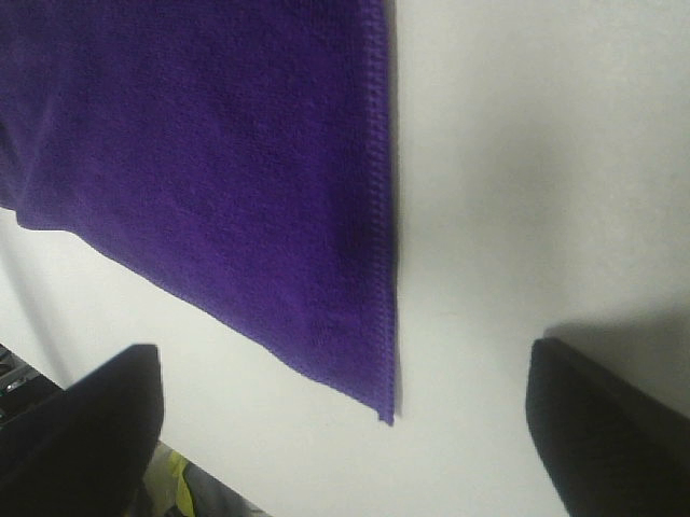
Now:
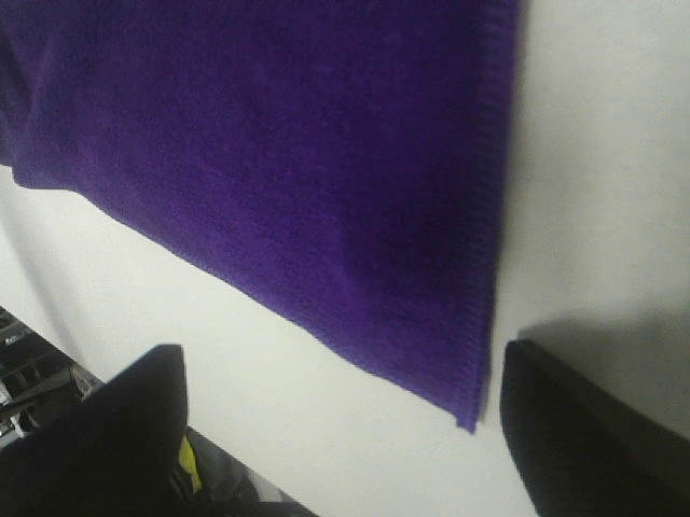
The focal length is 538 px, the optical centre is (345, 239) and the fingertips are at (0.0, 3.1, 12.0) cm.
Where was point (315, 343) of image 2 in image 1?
[270, 357]
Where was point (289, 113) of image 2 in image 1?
[239, 161]
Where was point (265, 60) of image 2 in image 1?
[219, 119]
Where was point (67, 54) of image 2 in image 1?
[63, 112]
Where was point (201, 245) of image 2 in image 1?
[176, 275]
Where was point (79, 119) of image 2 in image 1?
[73, 167]
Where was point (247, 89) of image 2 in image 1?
[206, 142]
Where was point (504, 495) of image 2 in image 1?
[423, 481]
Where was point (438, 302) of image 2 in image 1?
[355, 312]
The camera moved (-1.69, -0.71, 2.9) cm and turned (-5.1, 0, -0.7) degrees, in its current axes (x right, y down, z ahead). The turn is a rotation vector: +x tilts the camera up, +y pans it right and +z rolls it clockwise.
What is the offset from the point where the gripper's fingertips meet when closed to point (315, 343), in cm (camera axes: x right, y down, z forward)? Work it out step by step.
Match in image 1: (270, 357)
Lens distortion: small
Without the rotation = (270, 357) rotated by (5.1, 0, 0.7) degrees = (270, 307)
Parallax in x = 270 - 315 = -45 px
Pixels from centre = 270 - 345 = -75 px
Depth = (focal length * move right - pixels from centre * move ahead) / parallax = (538 * (-1.69) - (-75) * 2.9) / (-45) = (-909.22 - (-217.5)) / (-45) = -691.72 / (-45) = 15.4 cm
Right of the camera = (x - centre x) * depth / focal length = (315 - 345) * 15.4 / 538 = -0.9 cm
Down from the camera = (y - centre y) * depth / focal length = (343 - 239) * 15.4 / 538 = 3.0 cm
Offset = (right, down, depth) - fingertips = (-0.9, 3.0, 15.4) - (0.0, 3.1, 12.0) = (-0.9, -0.1, 3.4) cm
Would closing now pinch that exact spot? no
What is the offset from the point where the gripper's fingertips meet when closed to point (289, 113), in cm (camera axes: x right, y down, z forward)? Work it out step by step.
Match in image 1: (239, 161)
Lens distortion: small
Without the rotation = (239, 161) rotated by (5.1, 0, 0.7) degrees = (238, 110)
Parallax in x = 238 - 289 = -51 px
Pixels from centre = 238 - 345 = -107 px
Depth = (focal length * move right - pixels from centre * move ahead) / parallax = (538 * (-1.69) - (-107) * 2.9) / (-51) = (-909.22 - (-310.3)) / (-51) = -598.92 / (-51) = 11.7 cm
Right of the camera = (x - centre x) * depth / focal length = (289 - 345) * 11.7 / 538 = -1.2 cm
Down from the camera = (y - centre y) * depth / focal length = (113 - 239) * 11.7 / 538 = -2.7 cm
Offset = (right, down, depth) - fingertips = (-1.2, -2.7, 11.7) - (0.0, 3.1, 12.0) = (-1.2, -5.8, -0.3) cm
Would closing now pinch that exact spot? no
